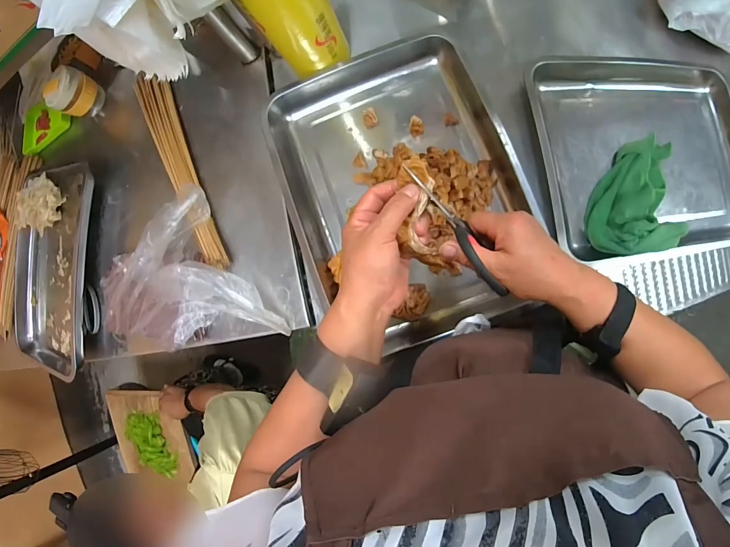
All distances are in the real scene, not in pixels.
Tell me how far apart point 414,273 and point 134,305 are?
0.396 m

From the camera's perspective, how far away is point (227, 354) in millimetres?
1341

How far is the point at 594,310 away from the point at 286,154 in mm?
431

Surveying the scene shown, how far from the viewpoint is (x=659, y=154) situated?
1.394 feet

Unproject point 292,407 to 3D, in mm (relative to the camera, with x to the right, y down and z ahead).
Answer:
(-65, 118, 328)

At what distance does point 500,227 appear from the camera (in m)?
0.331

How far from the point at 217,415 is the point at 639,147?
0.791 meters

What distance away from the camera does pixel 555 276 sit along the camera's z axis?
1.003 ft

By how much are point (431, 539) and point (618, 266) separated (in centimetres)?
141.7

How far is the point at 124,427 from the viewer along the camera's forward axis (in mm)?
1029

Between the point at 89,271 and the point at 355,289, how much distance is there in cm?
57.1

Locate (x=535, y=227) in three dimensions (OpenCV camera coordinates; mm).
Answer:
(153, -41, 328)

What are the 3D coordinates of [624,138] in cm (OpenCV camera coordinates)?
(37.6, -19.5, 45.6)

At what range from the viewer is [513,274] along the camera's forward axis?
0.318 m

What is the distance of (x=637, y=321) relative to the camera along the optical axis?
281mm

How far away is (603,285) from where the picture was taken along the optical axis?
0.297 meters

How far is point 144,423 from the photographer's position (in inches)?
40.99
